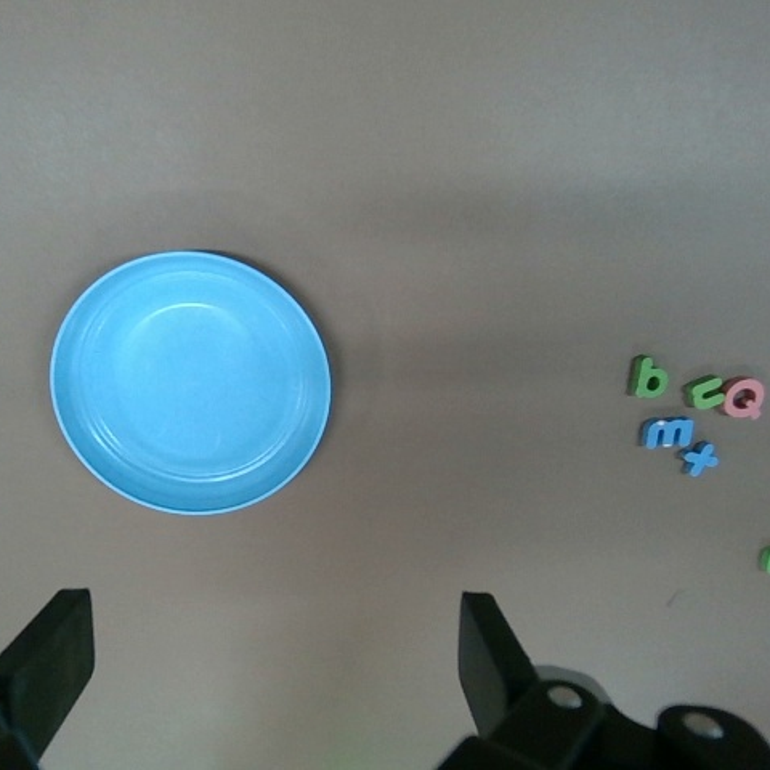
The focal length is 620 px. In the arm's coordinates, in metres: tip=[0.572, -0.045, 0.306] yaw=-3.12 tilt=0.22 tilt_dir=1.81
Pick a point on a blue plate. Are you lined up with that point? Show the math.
Blue plate: at (190, 377)
Spot straight below the gripper: (279, 353)
Gap right in the image ~ -0.067 m
Gap up in the image ~ -0.017 m
Image right, in the arm's axes = (cos(yaw), sin(yaw)) = (cos(-3.12), sin(-3.12)) = (-1.000, -0.022)
Image up, in the arm's axes = (-sin(yaw), cos(yaw)) = (0.022, -1.000)
Move = gap right * image right + gap up * image up = -0.067 * (-1.000, -0.022) + (-0.017) * (0.022, -1.000) = (0.067, 0.018) m
New position = tip + move = (0.572, -0.045) + (0.067, 0.018) = (0.639, -0.027) m
Distance to move = sqrt(0.067**2 + 0.018**2) = 0.069 m
Lined up (within 0.02 m)? 0.069 >= 0.02, so no
